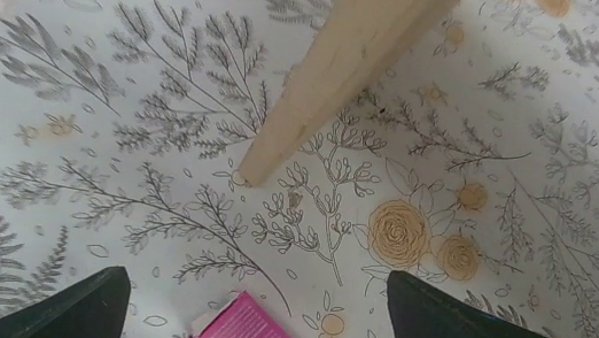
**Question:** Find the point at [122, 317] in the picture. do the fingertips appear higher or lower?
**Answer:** Higher.

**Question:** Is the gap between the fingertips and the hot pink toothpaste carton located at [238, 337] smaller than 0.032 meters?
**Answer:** No.

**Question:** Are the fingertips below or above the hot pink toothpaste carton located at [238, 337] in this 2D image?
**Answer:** Above.

